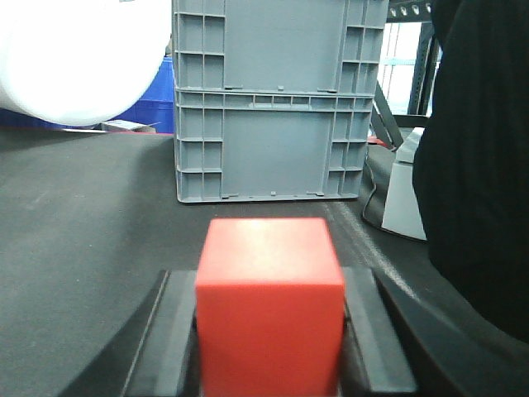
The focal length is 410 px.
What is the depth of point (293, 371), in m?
0.092
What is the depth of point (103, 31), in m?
1.286
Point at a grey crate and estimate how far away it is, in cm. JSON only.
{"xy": [250, 45], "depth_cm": 80.0}
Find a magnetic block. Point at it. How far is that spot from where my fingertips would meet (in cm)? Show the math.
Where the fingertips would meet: pixel (265, 285), depth ≈ 12.0 cm
Magnetic block: pixel (270, 279), depth ≈ 8.4 cm
Forward = object depth - fingertip depth = 8.4 - 12.0 = -3.6 cm
Right of the fingertips ≈ 0.1 cm
Down from the fingertips ≈ -1.0 cm
Distance = sqrt(forward^2 + right^2 + down^2) = sqrt((-3.6)^2 + 0.1^2 + (-1.0)^2) = 3.7 cm
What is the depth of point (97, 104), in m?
1.326
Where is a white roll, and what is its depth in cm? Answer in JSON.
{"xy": [79, 59], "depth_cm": 123.3}
